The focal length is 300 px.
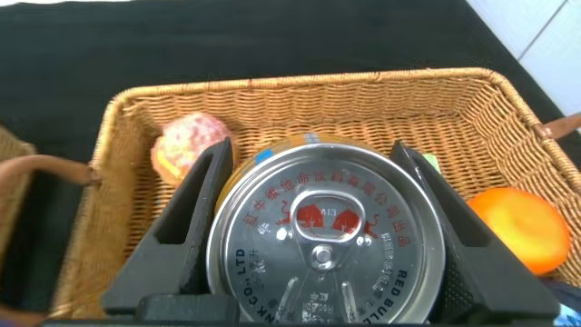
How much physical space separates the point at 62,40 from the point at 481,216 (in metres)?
0.585

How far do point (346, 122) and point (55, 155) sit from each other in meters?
0.337

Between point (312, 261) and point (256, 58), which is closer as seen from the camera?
point (312, 261)

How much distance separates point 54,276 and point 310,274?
28.6 centimetres

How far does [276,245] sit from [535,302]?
2.50 inches

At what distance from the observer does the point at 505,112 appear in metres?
0.311

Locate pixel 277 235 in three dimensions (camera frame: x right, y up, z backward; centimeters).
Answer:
(-0.3, -1.9, -8.3)

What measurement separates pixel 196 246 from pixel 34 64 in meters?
0.494

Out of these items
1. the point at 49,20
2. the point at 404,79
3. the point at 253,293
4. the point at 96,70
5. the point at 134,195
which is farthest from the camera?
the point at 49,20

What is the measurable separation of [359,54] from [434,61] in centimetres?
11.1

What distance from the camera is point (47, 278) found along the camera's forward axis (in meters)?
0.258

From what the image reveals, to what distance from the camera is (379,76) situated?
31.5cm

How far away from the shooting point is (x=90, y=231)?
0.218 meters

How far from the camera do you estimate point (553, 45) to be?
394mm

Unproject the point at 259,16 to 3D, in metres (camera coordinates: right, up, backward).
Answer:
(-0.049, 0.247, -0.486)

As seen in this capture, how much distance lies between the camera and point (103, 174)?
24.1cm

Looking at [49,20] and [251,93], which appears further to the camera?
[49,20]

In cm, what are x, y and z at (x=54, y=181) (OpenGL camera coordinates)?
(-25.0, -1.6, -31.1)

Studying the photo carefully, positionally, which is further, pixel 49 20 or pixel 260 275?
pixel 49 20

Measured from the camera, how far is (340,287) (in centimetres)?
8.2

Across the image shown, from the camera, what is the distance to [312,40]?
45.3cm

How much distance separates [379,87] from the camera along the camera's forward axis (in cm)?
32.6

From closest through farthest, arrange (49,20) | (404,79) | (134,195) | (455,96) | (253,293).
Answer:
(253,293)
(134,195)
(404,79)
(455,96)
(49,20)
